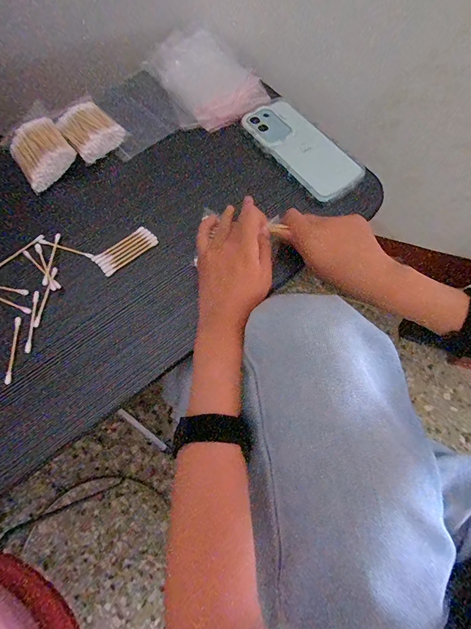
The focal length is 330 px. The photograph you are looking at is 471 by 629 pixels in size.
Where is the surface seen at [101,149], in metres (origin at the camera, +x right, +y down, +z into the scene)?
(-0.166, -0.204, 0.409)

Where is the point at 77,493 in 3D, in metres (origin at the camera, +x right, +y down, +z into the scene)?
(-0.352, 0.399, 0.738)

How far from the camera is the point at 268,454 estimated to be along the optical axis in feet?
0.93

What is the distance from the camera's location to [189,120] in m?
0.44

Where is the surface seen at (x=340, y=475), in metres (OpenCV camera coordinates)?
(0.080, 0.122, 0.251)

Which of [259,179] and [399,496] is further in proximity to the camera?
[259,179]

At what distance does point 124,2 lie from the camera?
442 mm

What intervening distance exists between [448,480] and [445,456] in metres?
0.03

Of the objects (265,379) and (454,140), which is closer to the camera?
(265,379)

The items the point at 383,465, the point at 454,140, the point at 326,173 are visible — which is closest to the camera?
the point at 383,465

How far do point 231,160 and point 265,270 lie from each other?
0.635 ft

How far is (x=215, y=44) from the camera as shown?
0.47 m

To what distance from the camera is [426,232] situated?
0.69 m

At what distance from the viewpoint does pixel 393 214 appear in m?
0.69

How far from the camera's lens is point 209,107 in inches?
16.99

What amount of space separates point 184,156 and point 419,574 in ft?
1.63

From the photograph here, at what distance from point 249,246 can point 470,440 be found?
0.76 m

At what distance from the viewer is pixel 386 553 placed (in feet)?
0.82

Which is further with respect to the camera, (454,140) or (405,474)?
(454,140)

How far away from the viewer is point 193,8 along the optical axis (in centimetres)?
45.5

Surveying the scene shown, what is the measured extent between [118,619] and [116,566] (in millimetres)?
90

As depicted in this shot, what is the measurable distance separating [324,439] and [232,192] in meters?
0.32

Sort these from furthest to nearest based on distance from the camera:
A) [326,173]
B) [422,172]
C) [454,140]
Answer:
1. [422,172]
2. [454,140]
3. [326,173]
